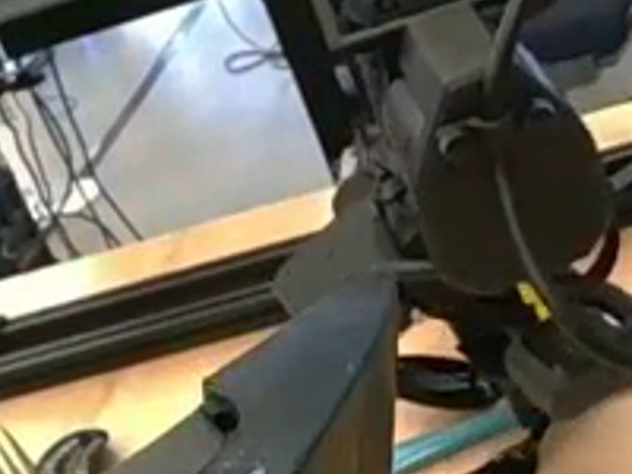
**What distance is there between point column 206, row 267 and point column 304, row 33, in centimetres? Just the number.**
52

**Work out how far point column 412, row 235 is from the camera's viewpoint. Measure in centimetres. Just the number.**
38

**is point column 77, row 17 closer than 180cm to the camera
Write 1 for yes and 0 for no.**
1

